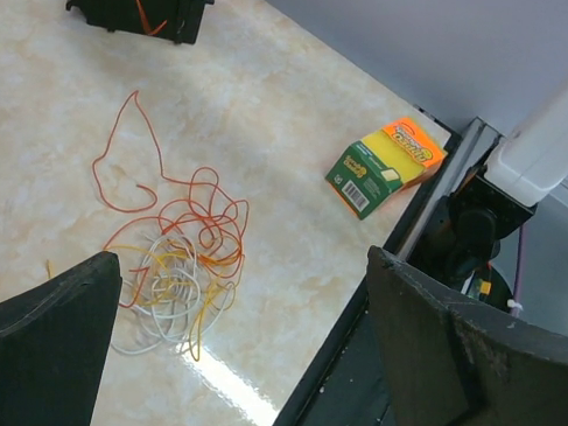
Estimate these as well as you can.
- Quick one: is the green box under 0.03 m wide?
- No
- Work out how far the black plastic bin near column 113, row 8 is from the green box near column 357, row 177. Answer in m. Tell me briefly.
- Roughly 0.371 m in a straight line.
